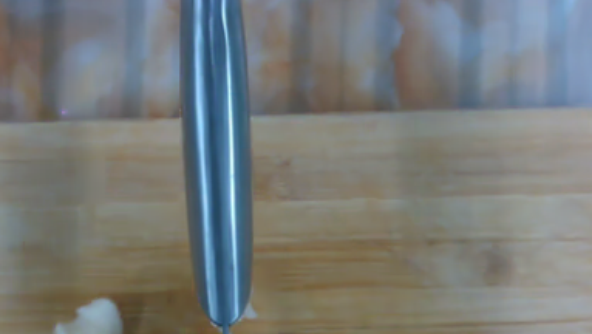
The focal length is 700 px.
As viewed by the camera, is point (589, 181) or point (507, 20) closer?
point (589, 181)

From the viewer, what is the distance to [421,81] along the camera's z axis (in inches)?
13.54

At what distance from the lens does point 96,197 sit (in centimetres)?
31.2

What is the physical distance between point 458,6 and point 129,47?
159 millimetres

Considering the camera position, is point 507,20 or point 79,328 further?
point 507,20

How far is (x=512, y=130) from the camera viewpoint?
32.7 cm

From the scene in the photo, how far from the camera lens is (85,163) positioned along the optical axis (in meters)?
0.314

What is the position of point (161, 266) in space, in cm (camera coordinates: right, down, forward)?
(-6.1, 4.5, 31.0)

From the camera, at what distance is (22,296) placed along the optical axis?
1.002 ft

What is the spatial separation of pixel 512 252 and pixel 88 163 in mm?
195

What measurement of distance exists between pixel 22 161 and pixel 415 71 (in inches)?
7.44

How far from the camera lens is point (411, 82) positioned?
344 millimetres

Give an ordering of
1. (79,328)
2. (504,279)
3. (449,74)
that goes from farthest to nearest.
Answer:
1. (449,74)
2. (504,279)
3. (79,328)

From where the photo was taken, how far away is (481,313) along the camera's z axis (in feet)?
1.037

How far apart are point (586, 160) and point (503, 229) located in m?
0.048

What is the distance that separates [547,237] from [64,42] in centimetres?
24.3

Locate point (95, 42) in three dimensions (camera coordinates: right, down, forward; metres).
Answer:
(-0.098, -0.061, 0.338)

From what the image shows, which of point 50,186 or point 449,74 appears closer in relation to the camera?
point 50,186

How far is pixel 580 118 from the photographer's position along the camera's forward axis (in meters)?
0.329

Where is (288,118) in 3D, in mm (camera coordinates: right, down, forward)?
(-4, -22, 322)

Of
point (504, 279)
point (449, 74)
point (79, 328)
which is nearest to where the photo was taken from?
point (79, 328)

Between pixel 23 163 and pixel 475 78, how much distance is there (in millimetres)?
215

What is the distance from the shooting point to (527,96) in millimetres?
346
